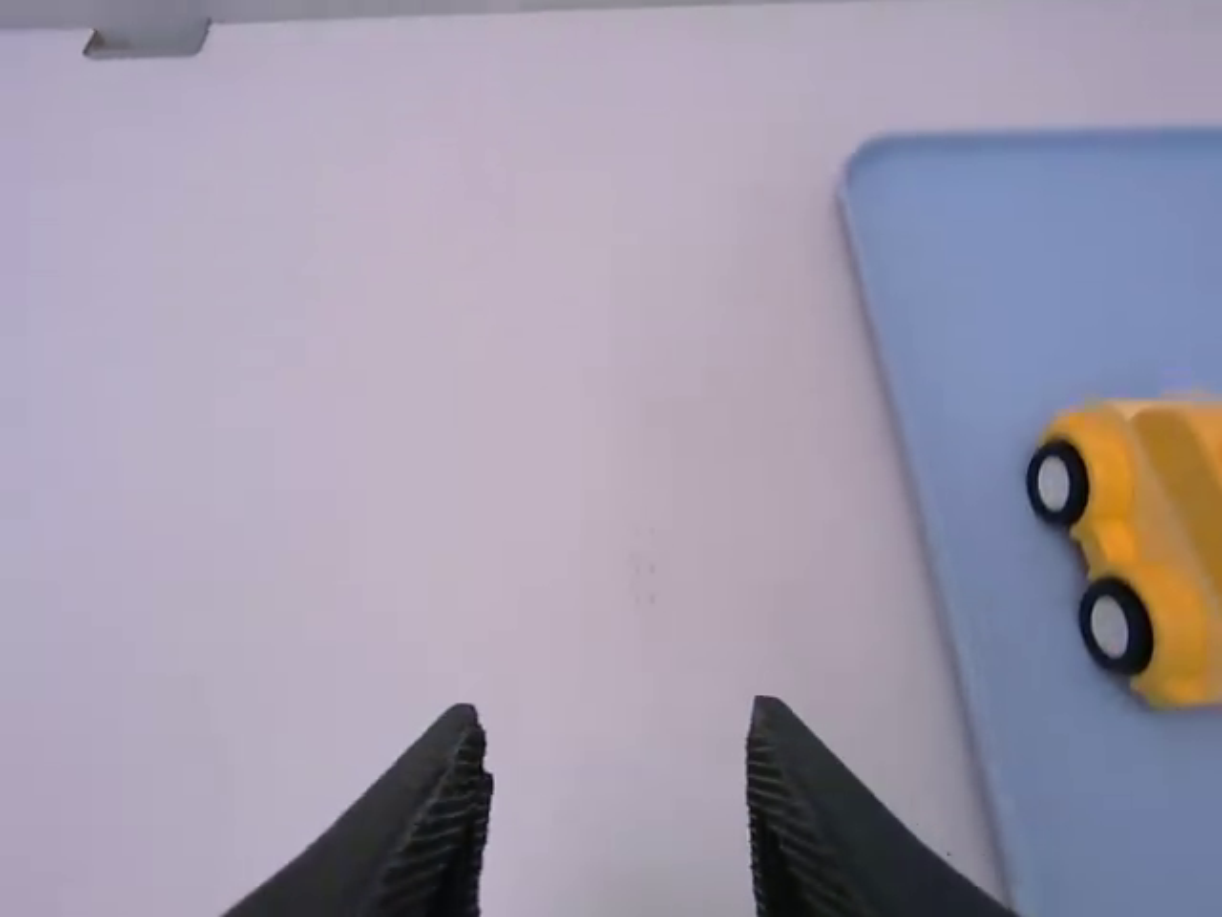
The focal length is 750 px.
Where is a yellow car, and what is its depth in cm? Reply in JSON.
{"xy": [1121, 472], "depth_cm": 23.6}
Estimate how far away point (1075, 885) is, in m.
0.205
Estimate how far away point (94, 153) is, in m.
0.368
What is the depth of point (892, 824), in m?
0.063
